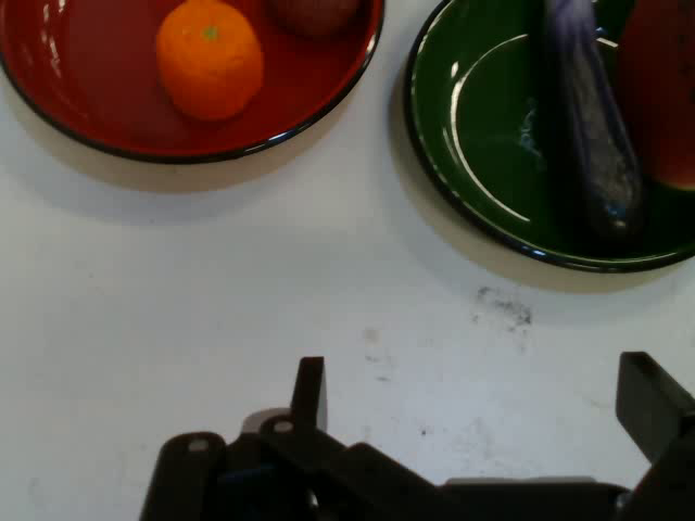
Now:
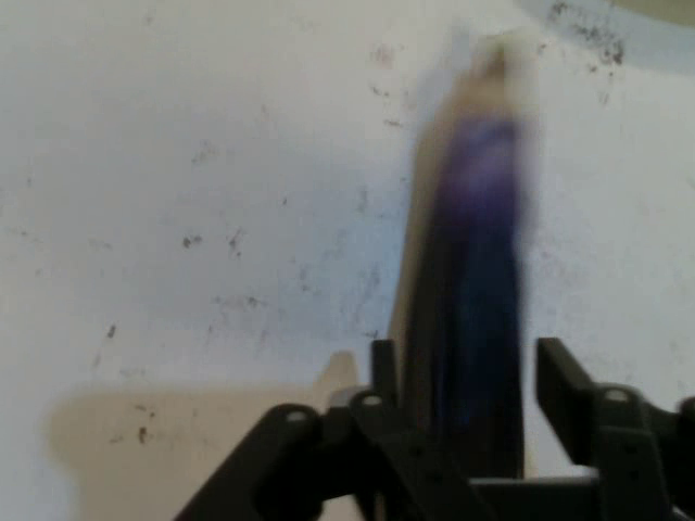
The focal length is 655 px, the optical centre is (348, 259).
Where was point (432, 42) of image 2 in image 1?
[402, 322]
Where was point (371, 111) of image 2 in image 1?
[366, 372]
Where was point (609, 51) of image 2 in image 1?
[521, 316]
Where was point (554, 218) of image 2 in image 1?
[500, 436]
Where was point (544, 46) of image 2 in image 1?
[477, 316]
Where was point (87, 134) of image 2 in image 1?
[179, 409]
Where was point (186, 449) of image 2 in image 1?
out of view
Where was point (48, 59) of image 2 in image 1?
[152, 361]
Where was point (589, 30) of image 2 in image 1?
[505, 303]
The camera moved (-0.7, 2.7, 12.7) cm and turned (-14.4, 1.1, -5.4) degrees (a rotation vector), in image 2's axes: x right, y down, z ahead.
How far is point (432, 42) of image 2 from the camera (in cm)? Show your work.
In image 1: (402, 322)
Lens distortion: small
Without the rotation = (402, 322) rotated by (14.4, -1.1, 5.4) degrees = (391, 161)
Parallax in y = 161 - 42 = 119 px
Pixels from centre = 161 - 259 = -98 px
Depth = (focal length * move down - pixels from centre * move ahead) / parallax = (655 * 2.7 - (-98) * 12.7) / 119 = (1768.5 - (-1244.6)) / 119 = 3013.1 / 119 = 25.3 cm
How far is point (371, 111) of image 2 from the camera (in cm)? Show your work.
In image 1: (366, 372)
Lens distortion: small
Without the rotation = (366, 372) rotated by (14.4, -1.1, 5.4) degrees = (350, 207)
Parallax in y = 207 - 111 = 96 px
Pixels from centre = 207 - 259 = -52 px
Depth = (focal length * move down - pixels from centre * move ahead) / parallax = (655 * 2.7 - (-52) * 12.7) / 96 = (1768.5 - (-660.4)) / 96 = 2428.9 / 96 = 25.3 cm
